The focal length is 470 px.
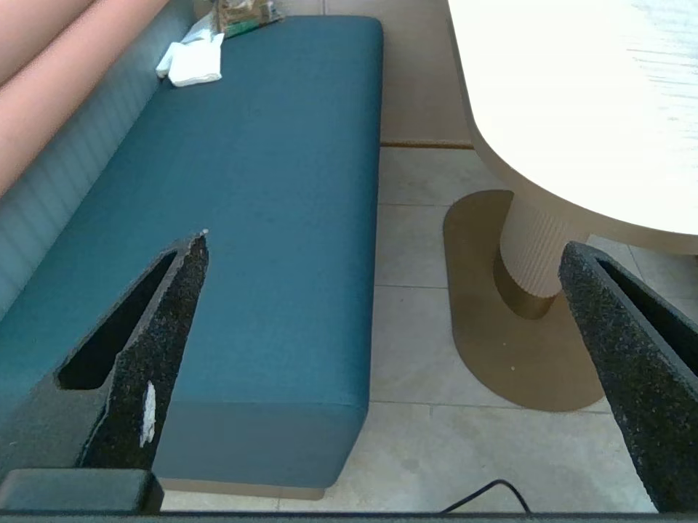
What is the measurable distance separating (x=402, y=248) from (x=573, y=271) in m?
1.165

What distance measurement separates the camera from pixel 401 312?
1.143 metres

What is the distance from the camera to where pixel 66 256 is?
2.353ft

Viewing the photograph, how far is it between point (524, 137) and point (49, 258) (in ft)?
2.264

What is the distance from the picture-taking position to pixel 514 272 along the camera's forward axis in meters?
1.071

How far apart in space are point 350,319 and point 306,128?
1.513 feet

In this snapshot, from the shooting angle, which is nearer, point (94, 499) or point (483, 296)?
point (94, 499)

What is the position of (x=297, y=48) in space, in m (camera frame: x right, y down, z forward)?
(-0.129, -0.526, 1.170)

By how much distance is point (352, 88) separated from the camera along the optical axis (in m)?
1.023

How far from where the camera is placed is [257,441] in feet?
2.082

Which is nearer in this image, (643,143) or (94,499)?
(94,499)

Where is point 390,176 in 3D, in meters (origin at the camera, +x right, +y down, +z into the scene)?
(0.130, -0.269, 1.499)

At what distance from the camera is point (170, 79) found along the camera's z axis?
1.073m

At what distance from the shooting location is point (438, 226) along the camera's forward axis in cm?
133.9

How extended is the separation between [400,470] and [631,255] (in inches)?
34.90

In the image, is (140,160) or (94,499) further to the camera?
(140,160)

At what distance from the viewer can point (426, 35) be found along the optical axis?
133.6cm

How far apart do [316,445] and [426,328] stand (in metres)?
0.539

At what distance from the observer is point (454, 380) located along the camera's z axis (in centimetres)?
102.4

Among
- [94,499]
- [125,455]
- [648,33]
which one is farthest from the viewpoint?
[648,33]

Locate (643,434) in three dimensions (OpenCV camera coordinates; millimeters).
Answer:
(57, 34, 92)

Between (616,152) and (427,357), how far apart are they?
73.1cm

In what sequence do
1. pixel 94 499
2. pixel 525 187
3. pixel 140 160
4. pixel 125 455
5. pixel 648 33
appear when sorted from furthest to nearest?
pixel 140 160
pixel 648 33
pixel 525 187
pixel 125 455
pixel 94 499
